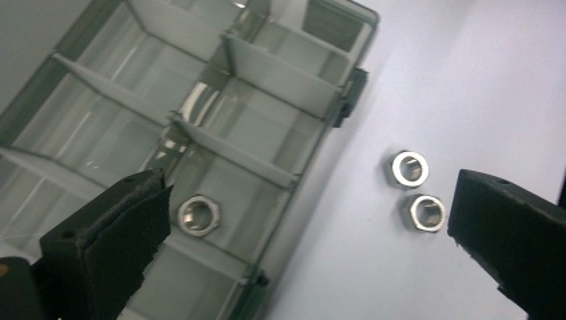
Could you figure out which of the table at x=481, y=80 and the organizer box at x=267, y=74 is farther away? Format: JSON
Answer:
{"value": "table"}
